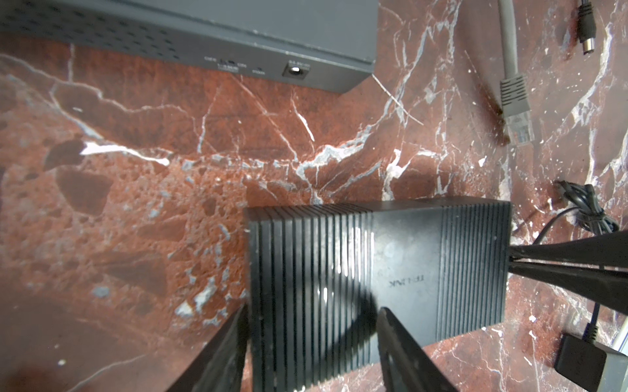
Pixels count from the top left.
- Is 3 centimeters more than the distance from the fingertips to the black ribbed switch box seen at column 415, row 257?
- no
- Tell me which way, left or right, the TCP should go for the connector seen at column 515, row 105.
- right
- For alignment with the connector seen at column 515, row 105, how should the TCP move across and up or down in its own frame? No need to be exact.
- right 13 centimeters and up 7 centimeters
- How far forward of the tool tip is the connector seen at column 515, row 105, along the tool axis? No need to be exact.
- 9 centimeters
